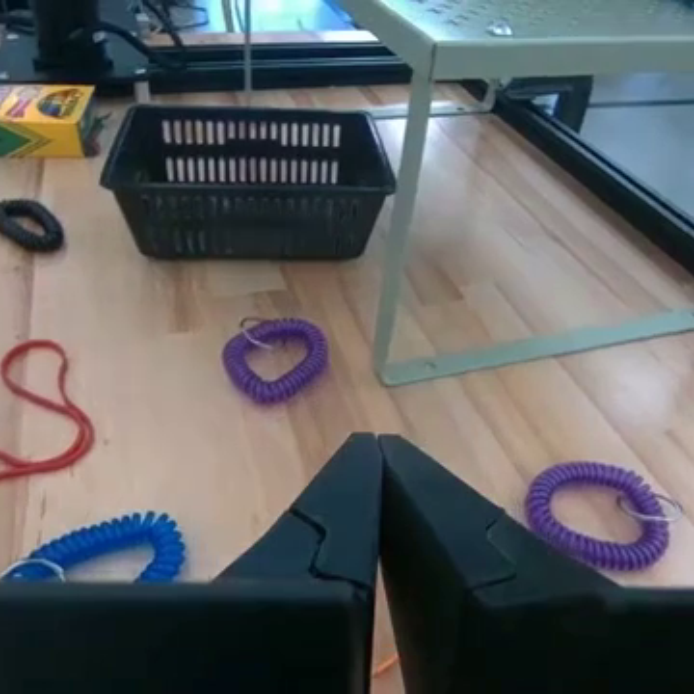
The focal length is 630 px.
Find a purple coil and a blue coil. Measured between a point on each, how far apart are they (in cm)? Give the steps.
Purple coil: at (290, 328), depth ≈ 31.5 cm
Blue coil: at (141, 529), depth ≈ 22.4 cm
Offset in the image plane ≈ 9.0 cm
Depth offset = 31.5 − 22.4 = 9.1 cm
Total distance = √(offset in the image plane² + depth offset²) = √(9.0² + 9.1²) = 12.8 cm
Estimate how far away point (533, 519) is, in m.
0.242
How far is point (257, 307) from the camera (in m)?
0.336
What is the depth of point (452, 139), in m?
0.524
